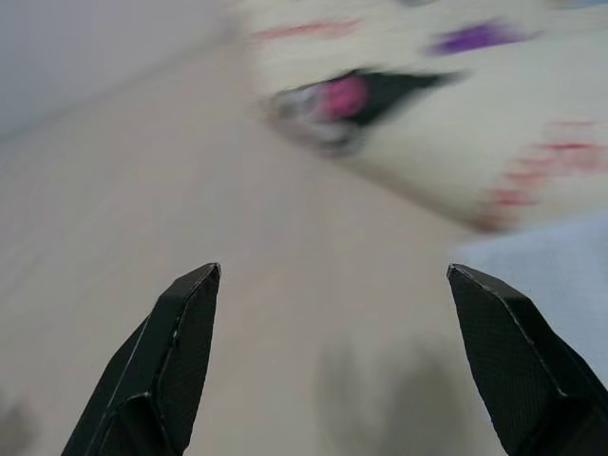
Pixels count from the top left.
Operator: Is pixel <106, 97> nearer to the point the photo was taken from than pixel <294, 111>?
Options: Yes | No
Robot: No
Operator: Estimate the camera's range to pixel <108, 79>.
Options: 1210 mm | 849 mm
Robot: 849 mm
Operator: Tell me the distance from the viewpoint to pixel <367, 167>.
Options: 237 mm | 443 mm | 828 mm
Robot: 443 mm
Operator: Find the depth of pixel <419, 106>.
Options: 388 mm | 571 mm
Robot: 388 mm
